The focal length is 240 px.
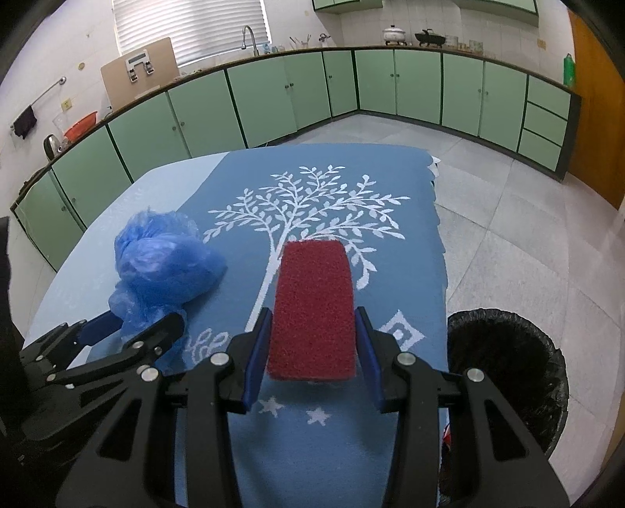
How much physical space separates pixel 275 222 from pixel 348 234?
69 millimetres

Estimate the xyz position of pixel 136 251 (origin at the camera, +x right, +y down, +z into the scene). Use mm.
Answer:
(-118, -3, 127)

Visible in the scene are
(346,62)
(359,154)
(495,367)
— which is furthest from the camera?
(346,62)

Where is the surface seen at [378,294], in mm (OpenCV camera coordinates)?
(42, 25, 151)

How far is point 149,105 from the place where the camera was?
97.5 centimetres

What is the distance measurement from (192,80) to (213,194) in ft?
4.733

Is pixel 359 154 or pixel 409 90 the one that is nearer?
pixel 359 154

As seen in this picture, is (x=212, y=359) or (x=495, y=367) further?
(x=495, y=367)

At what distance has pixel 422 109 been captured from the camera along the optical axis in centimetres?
164.9

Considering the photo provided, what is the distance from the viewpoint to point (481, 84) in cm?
109.5

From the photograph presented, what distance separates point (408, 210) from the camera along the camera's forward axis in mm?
204

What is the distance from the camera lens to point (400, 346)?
12.4 cm

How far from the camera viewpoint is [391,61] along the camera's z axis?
1.507 meters

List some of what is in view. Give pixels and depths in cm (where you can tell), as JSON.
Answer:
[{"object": "black-lined trash bin", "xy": [507, 371]}, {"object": "cloth", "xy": [313, 461], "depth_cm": 8.7}, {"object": "red scouring sponge", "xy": [313, 309], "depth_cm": 11.5}]

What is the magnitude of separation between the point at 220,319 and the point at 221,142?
1660 millimetres

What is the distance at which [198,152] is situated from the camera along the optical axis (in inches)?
54.65

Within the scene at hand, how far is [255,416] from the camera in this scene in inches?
4.23

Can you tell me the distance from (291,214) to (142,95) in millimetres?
1725
